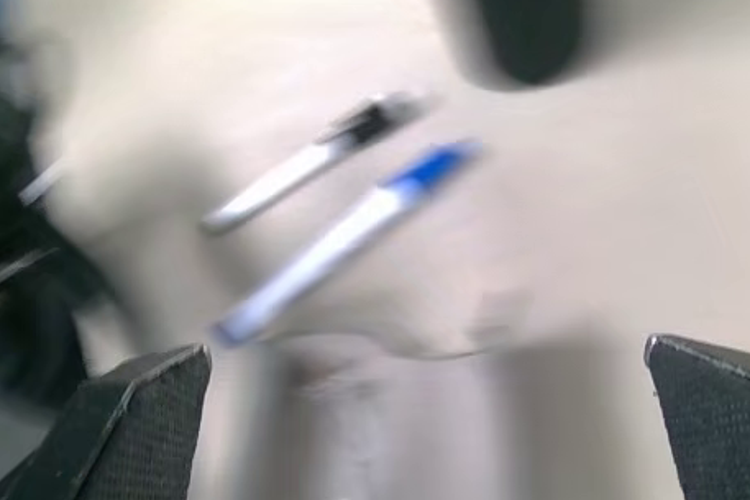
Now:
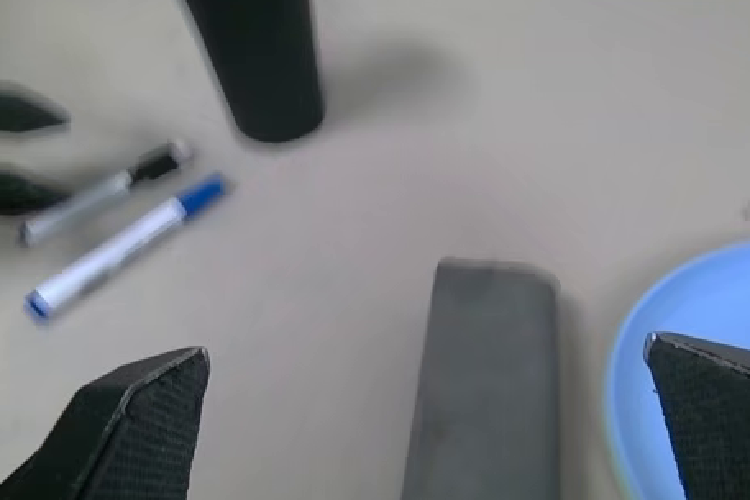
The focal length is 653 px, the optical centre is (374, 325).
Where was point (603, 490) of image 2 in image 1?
out of view
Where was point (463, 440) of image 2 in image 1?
out of view
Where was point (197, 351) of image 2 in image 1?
on the gripper
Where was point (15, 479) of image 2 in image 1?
on the gripper
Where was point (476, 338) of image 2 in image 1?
out of view
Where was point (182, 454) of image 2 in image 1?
on the gripper
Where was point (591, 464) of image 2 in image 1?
out of view
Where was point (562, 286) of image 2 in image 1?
out of view
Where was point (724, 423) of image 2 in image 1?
on the gripper
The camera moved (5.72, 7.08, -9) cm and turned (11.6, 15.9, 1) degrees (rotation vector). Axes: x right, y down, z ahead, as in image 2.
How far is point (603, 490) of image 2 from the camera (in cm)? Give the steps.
In image 1: out of view, so can't triangulate
Estimated depth ≈ 24.8 cm
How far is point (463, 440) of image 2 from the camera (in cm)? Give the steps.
In image 1: out of view, so can't triangulate
Estimated depth ≈ 24.8 cm
